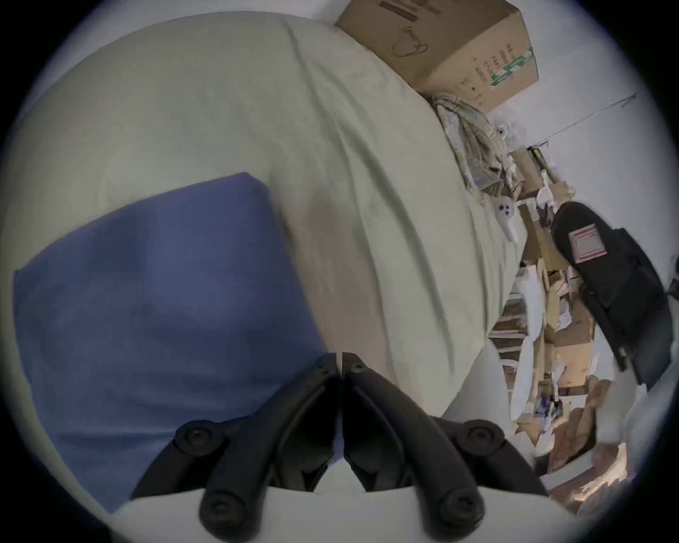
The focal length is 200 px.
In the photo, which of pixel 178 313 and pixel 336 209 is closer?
pixel 178 313

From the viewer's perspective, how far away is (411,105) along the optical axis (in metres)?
0.32

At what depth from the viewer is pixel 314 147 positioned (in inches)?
6.21

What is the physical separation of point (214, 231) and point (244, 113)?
0.12 metres

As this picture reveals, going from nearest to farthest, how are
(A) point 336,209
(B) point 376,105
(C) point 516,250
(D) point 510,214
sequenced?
(A) point 336,209, (B) point 376,105, (D) point 510,214, (C) point 516,250

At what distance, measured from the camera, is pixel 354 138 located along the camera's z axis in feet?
0.61

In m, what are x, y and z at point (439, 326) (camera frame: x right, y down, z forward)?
(0.099, 0.054, 0.181)

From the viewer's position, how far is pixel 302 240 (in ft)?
0.44

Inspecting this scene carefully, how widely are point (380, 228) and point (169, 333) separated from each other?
0.17m

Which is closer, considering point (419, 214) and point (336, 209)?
point (336, 209)

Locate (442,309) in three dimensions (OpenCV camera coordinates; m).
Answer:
(0.107, 0.038, 0.189)

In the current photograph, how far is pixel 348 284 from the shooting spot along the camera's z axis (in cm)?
14.3

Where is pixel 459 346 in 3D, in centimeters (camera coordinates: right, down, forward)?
(13.8, 8.5, 19.5)

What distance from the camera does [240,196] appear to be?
114 millimetres

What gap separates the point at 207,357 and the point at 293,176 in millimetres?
137

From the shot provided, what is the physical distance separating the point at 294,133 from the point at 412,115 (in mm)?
296

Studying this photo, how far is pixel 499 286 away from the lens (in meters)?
0.29

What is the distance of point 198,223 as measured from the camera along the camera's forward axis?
9.9 cm

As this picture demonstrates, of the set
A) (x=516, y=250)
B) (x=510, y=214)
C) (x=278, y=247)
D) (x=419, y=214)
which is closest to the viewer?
(x=278, y=247)

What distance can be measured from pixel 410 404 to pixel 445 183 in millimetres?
316

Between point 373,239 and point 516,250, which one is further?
point 516,250

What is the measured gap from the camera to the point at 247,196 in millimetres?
116
